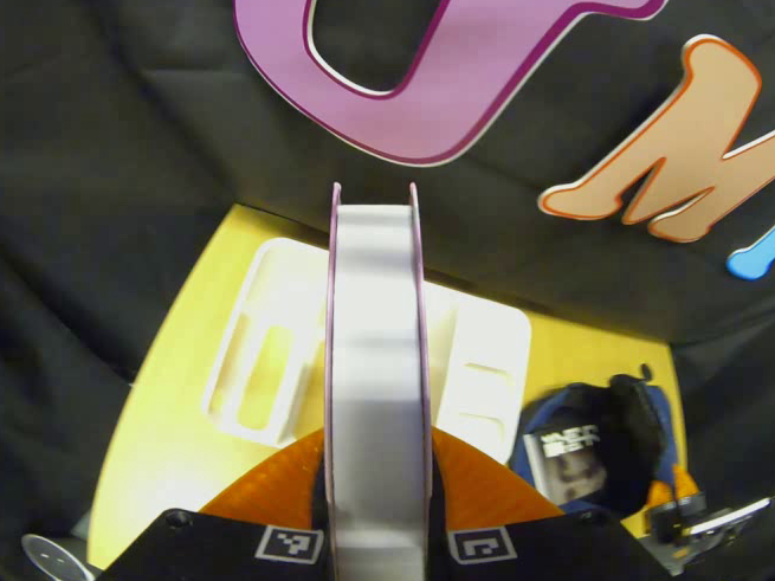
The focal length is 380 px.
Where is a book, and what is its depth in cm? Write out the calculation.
Location: (380, 393)
Opposite edges: (325, 394), (429, 390)
Size in the image = sqrt((429 - 325)^2 + (394 - 390)^2) = 104 px
Real size: about 3.3 cm
Depth = focal length * real size / size in the image = 380 * 3.3 / 104 = 12.1 cm
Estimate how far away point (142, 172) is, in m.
0.404
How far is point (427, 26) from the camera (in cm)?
23.7
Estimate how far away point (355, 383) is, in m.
0.115
